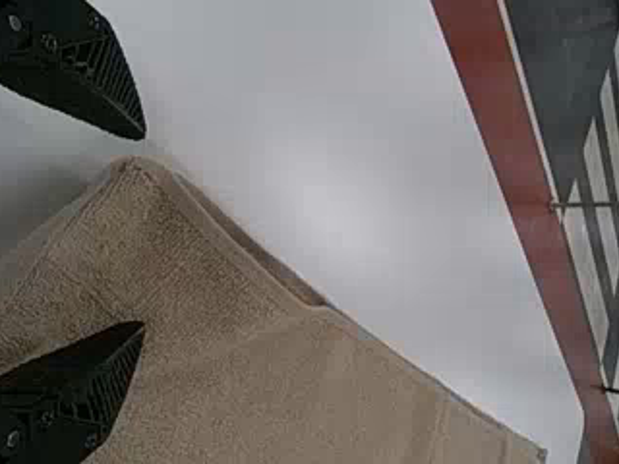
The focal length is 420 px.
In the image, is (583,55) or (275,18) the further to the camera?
(583,55)

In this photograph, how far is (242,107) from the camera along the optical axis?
260 mm

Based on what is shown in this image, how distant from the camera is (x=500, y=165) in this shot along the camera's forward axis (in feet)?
8.43

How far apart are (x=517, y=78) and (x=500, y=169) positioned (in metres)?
0.68

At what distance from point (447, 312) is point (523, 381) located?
0.27 metres

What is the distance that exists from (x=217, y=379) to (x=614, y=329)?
19.829 ft

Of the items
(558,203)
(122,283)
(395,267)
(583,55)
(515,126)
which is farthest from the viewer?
(583,55)

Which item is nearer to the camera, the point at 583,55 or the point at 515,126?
the point at 515,126

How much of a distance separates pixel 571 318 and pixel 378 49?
4187mm

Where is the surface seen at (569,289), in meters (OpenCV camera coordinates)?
(2.273, 0.499, 3.667)

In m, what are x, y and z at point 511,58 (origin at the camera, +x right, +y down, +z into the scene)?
(1.293, -1.110, 2.675)

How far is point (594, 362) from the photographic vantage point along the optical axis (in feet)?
14.33

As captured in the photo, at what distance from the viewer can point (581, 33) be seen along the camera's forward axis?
12.637ft

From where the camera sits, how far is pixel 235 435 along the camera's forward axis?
255 mm

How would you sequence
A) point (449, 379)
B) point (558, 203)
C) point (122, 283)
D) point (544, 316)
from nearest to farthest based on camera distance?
point (122, 283) < point (449, 379) < point (544, 316) < point (558, 203)

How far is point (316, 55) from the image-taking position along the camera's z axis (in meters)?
0.30

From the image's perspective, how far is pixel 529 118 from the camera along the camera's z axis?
2.92m

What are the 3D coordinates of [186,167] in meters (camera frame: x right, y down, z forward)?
(-0.069, -0.036, 0.234)

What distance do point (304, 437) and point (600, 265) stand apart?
515.1 centimetres

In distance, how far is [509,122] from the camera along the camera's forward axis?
2.67 m

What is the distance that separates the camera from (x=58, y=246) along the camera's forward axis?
187mm

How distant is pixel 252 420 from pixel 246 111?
19.5cm

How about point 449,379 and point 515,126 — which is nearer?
point 449,379
